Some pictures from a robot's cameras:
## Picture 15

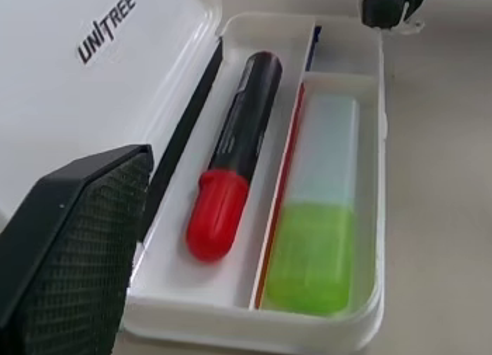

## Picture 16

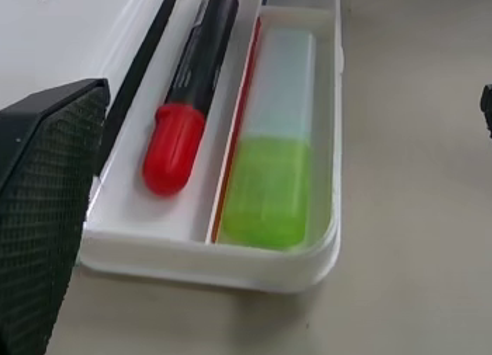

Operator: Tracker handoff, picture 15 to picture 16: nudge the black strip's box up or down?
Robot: Up.
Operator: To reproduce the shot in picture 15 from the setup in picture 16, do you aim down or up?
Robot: Up.
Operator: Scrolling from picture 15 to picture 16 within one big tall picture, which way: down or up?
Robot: Down.
